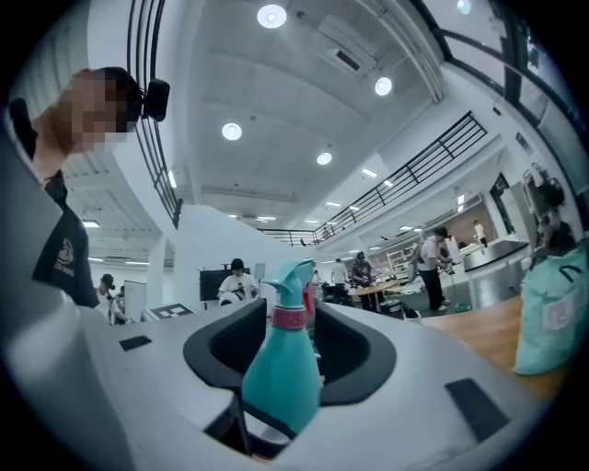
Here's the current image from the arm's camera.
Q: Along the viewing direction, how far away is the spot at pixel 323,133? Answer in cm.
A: 344.5
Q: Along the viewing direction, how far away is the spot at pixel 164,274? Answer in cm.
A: 243.5
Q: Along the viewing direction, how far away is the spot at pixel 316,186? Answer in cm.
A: 522.3
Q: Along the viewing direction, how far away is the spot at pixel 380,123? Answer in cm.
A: 299.9
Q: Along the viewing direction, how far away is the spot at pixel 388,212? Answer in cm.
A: 332.1
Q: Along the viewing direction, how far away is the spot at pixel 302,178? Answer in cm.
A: 483.0
